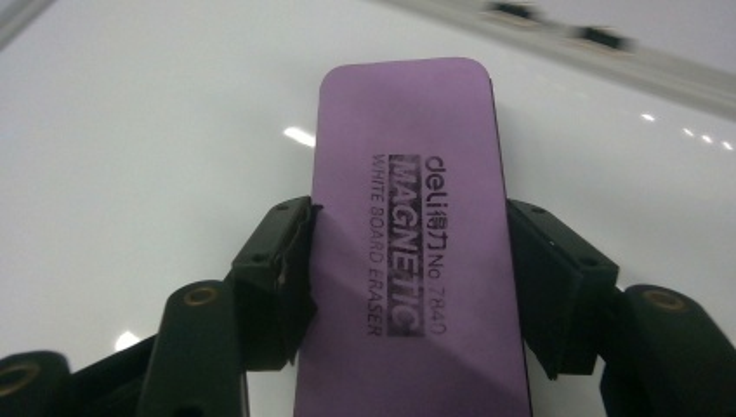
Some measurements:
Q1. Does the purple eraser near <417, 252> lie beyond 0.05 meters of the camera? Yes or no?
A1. Yes

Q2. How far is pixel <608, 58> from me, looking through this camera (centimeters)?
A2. Estimated at 13.6 centimeters.

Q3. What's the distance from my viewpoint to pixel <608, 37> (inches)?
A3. It's about 5.5 inches away.

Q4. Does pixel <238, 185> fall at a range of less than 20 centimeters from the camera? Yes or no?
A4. Yes

